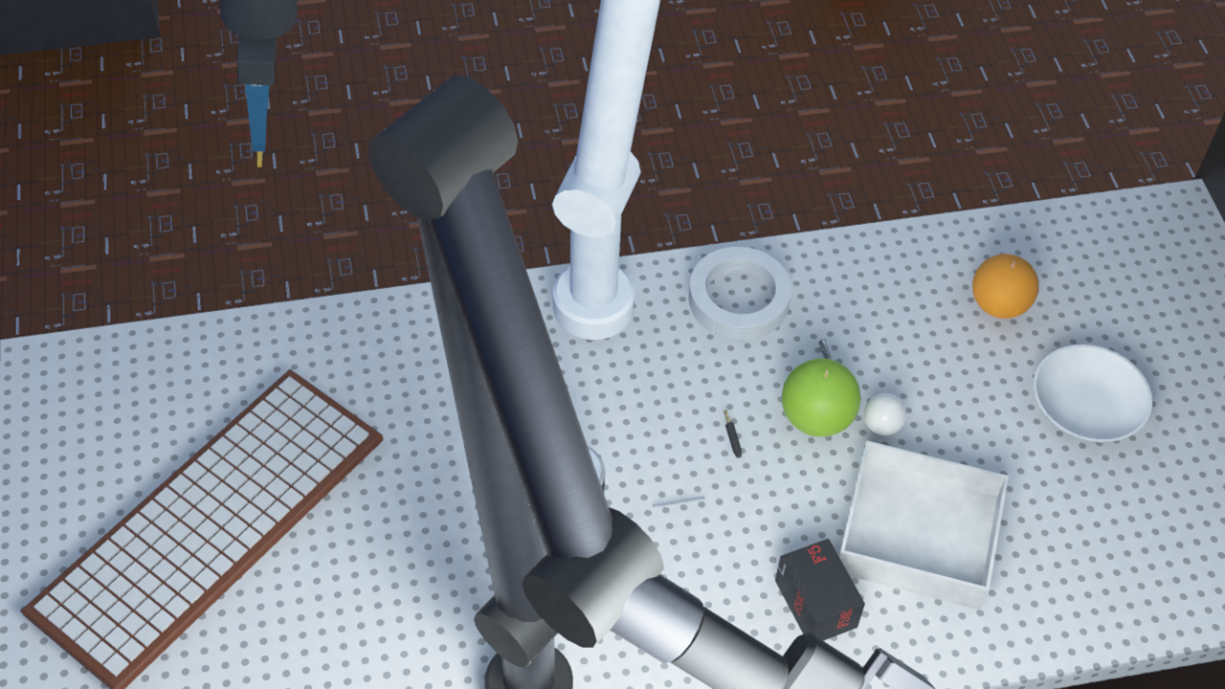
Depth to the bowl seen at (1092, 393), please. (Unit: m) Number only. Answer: 1.79
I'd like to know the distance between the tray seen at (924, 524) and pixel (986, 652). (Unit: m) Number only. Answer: 0.14
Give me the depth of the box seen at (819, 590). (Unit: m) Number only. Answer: 1.59
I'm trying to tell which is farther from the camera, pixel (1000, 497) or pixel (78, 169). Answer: pixel (78, 169)
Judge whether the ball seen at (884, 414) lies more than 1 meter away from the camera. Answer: yes
